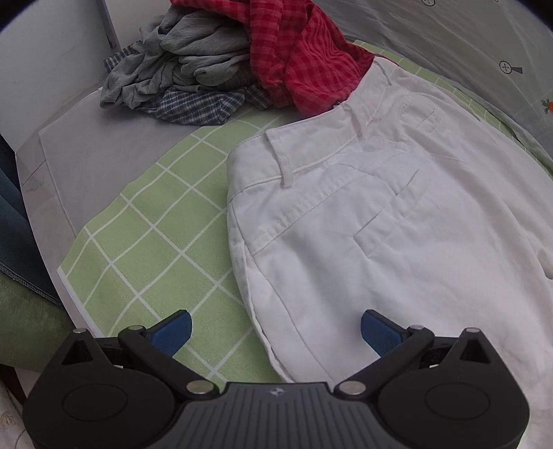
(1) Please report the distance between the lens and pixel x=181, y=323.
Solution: 12.4 centimeters
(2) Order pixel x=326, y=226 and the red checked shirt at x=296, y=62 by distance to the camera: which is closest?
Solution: pixel x=326, y=226
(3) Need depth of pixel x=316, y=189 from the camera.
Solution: 17.4 centimeters
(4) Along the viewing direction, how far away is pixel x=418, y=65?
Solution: 33.1 centimeters
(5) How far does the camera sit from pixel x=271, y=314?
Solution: 14.8 centimeters
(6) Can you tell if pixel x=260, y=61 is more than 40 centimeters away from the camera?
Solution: no
